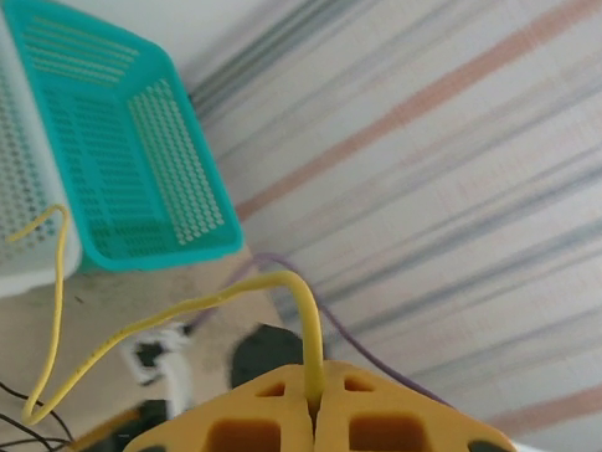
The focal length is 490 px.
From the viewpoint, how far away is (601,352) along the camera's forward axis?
709 mm

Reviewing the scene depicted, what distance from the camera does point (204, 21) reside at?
2.813 feet

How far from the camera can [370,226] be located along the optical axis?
2.803 ft

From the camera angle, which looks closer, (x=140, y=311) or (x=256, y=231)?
(x=140, y=311)

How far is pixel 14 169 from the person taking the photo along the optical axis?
486 millimetres

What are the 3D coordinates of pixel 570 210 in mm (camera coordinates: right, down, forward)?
(402, -23, 711)

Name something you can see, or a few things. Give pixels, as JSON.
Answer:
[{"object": "pale yellow cable", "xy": [171, 312]}]

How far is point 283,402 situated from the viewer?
75 mm

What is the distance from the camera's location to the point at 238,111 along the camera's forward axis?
958 millimetres

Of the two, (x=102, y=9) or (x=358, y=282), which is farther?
(x=358, y=282)

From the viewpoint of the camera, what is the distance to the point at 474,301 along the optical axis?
785mm

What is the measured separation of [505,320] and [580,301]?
112mm

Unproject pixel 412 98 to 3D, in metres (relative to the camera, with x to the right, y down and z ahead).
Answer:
(0.188, -0.214, 0.802)

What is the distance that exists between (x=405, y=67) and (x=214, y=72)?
380 millimetres

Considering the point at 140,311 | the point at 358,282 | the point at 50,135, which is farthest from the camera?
the point at 358,282

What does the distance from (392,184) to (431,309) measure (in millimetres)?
222

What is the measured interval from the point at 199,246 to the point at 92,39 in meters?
0.321

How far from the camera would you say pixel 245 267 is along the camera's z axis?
852mm
